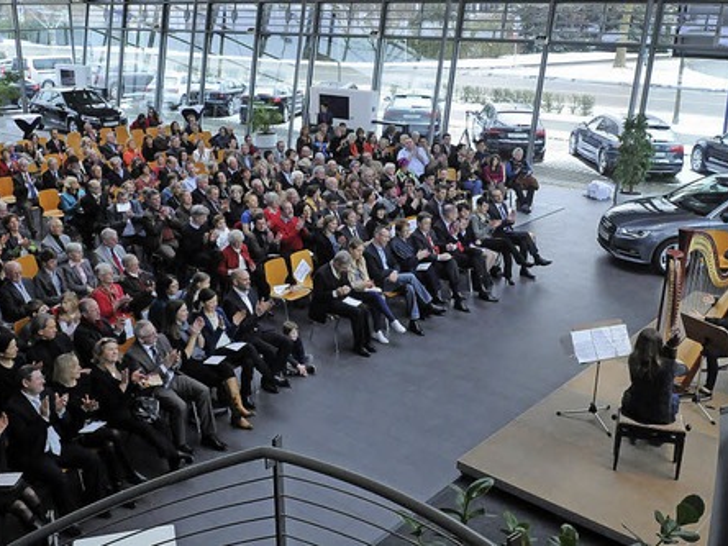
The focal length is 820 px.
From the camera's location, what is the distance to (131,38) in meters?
22.9

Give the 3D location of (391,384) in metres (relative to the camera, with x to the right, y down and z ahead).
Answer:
(0.27, 1.13, 8.33)

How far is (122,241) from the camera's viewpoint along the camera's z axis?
11097 millimetres

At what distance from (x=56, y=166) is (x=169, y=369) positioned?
7117mm

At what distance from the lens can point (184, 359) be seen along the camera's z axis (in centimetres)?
736

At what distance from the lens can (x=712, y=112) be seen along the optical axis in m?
15.4

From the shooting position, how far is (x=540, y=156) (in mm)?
17300

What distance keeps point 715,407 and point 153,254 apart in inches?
265

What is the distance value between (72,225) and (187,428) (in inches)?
219

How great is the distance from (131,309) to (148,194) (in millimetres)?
3078

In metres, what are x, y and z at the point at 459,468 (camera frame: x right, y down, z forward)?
(0.78, 1.59, 6.74)

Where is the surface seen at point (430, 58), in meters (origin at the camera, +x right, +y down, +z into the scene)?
(1.43, -4.66, 17.86)

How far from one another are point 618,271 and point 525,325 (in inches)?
108

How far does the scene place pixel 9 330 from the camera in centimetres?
699

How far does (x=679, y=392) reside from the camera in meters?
8.06

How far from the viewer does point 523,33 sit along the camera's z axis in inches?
654

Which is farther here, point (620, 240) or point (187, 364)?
point (620, 240)

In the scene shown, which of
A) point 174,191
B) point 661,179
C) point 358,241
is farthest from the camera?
point 661,179

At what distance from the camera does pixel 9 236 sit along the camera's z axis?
379 inches

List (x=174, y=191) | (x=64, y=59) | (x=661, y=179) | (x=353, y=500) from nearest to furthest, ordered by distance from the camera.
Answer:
1. (x=353, y=500)
2. (x=174, y=191)
3. (x=661, y=179)
4. (x=64, y=59)

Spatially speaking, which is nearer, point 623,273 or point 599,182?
point 623,273

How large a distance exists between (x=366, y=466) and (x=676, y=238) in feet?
22.8

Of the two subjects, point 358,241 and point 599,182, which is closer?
point 358,241
